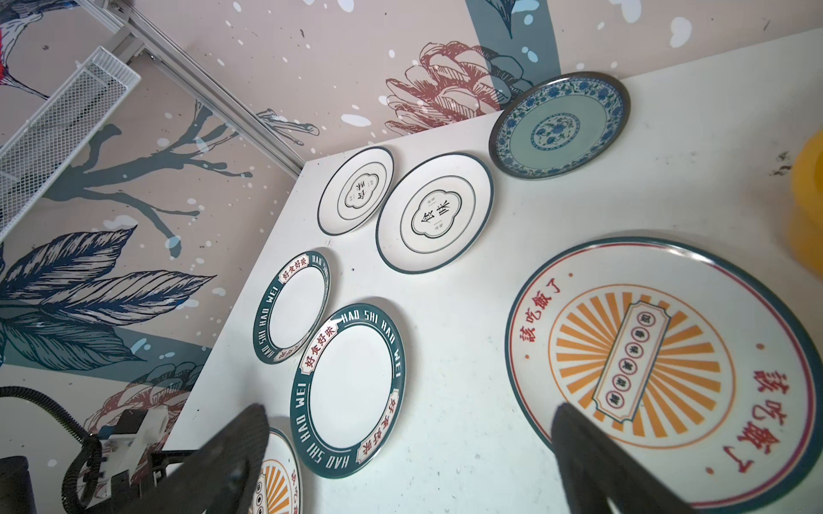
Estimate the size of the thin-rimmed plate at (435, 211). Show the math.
True span ≈ 17.7 cm
Opposite edges: (395, 269), (474, 157)
Span in the image = sqrt((474 - 395)^2 + (269 - 157)^2) = 137 px
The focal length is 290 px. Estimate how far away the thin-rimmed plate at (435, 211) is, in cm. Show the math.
Distance = focal length * true span / span in the image = 290 * 17.7 / 137 = 37.5 cm
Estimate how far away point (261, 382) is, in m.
0.458
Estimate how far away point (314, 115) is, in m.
0.603
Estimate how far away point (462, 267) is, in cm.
34.6
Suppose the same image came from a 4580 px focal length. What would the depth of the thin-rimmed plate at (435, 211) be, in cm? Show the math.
Distance = focal length * true span / span in the image = 4580 * 17.7 / 137 = 591.7 cm
